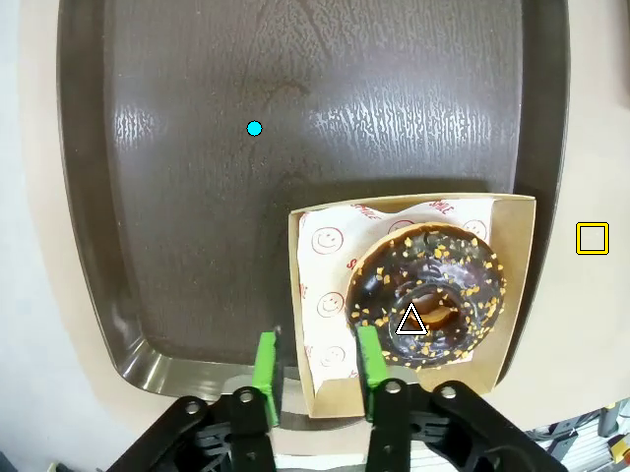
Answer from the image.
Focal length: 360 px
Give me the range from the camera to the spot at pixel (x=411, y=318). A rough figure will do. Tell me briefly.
About 19 centimetres from the camera.

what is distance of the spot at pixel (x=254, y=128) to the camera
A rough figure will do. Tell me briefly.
Approximately 19 centimetres.

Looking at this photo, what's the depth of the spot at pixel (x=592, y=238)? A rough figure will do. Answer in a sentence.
Its depth is about 21 centimetres.

